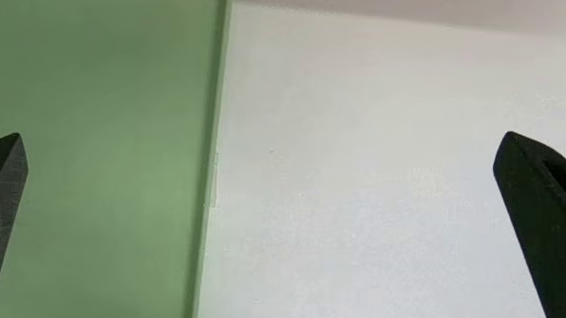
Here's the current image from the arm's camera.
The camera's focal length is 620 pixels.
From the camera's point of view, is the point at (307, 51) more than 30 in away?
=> nope
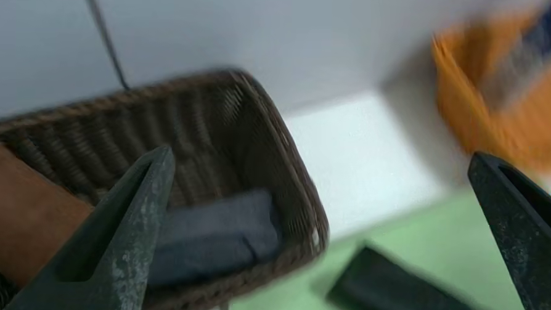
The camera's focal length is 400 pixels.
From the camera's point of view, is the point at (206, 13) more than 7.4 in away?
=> yep
